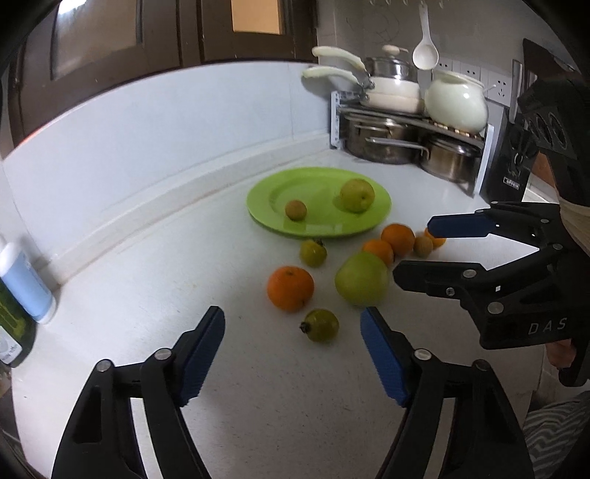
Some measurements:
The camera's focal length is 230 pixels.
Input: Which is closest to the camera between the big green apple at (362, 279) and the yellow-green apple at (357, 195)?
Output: the big green apple
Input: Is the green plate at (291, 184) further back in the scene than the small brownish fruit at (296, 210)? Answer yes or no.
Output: yes
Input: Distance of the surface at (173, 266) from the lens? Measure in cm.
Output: The depth is 25.5cm.
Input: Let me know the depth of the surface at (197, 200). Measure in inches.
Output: Roughly 15.1in from the viewpoint.
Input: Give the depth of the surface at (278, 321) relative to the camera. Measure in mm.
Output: Depth: 195mm.
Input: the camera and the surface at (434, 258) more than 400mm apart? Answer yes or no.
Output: no
